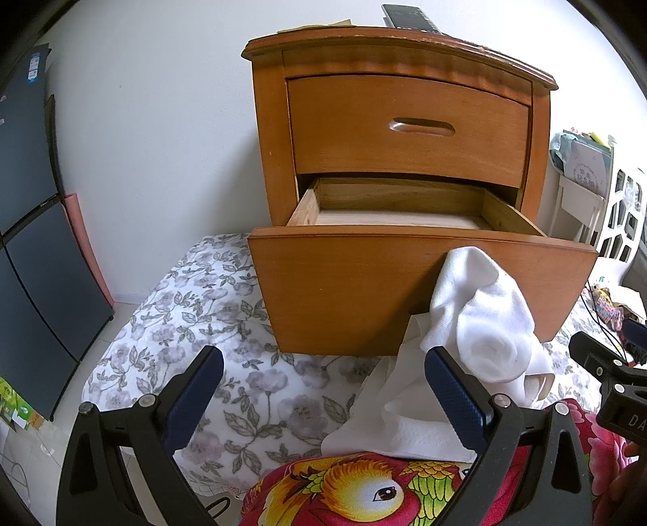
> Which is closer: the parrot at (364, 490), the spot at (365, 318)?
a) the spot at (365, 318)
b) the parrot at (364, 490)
b)
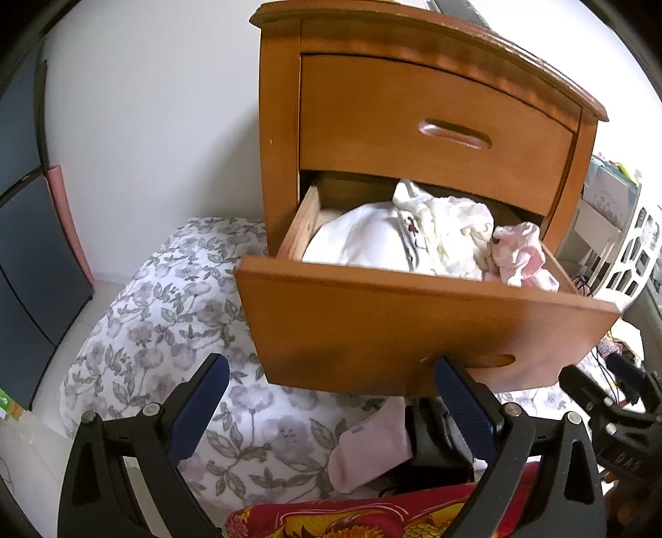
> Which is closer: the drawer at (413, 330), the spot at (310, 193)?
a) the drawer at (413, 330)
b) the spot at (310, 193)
a)
